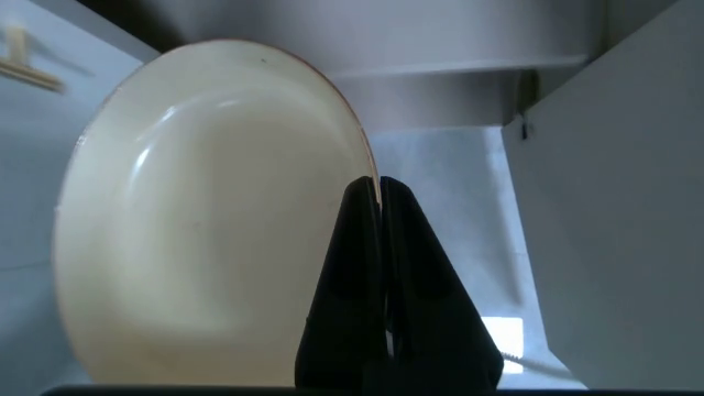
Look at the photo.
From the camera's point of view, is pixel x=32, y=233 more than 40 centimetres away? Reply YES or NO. YES
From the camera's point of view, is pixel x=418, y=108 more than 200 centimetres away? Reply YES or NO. NO
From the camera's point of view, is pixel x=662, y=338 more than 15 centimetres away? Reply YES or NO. YES
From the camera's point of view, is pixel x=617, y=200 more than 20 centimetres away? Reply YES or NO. YES
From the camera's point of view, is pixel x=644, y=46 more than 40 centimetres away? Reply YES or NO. NO
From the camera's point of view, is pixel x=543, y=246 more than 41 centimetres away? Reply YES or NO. YES
